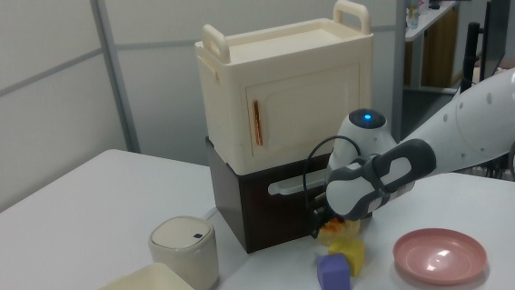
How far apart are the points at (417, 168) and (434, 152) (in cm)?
3.6
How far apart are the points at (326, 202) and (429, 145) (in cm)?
38.9
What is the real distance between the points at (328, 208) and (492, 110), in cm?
50.8
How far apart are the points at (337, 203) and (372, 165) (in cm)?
11.2
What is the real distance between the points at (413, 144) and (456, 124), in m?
0.071
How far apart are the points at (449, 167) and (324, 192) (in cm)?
38.4
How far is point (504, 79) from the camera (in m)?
0.742
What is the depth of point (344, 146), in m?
1.060
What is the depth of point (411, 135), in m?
0.868
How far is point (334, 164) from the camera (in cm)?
111.5
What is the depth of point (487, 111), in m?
0.755
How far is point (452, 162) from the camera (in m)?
0.837
